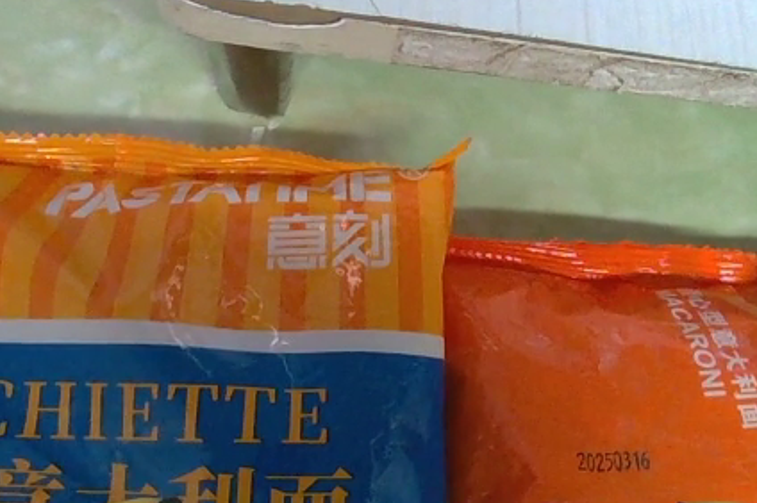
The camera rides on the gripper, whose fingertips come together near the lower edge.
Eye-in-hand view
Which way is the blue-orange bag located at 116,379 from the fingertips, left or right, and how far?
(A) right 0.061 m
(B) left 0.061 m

B

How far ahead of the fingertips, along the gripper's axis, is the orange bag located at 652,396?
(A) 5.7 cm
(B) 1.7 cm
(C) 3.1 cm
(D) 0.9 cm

A

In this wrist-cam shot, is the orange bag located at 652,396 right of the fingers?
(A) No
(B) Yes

B

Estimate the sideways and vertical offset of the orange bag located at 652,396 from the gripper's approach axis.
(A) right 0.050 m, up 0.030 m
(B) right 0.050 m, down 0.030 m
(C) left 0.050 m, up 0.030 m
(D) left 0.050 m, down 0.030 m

B

